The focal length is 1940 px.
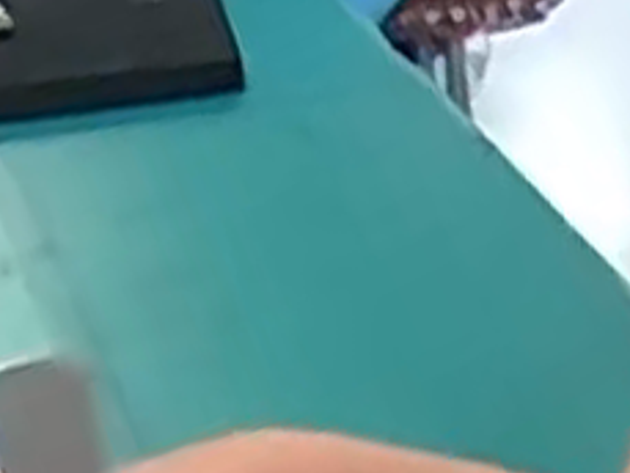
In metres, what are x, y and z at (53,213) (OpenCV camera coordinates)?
(-0.064, -0.006, 0.480)

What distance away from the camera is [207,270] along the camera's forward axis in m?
0.44

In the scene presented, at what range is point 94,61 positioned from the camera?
1.782 feet

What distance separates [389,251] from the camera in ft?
1.48

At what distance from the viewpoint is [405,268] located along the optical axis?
1.467ft

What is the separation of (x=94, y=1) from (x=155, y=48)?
5.1 cm

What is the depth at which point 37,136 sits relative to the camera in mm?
522

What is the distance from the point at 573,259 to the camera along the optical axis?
0.44 m

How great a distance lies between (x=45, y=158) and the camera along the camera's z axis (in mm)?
513

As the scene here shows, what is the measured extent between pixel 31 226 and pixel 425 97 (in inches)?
4.43

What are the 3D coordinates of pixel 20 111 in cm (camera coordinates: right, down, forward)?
(-8.0, -3.4, 53.2)

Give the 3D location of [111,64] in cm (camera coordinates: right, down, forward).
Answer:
(-5.7, -4.8, 54.3)

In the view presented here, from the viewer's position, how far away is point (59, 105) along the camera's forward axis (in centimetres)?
53.3

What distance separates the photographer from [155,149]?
511 mm

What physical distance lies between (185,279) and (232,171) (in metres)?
0.05
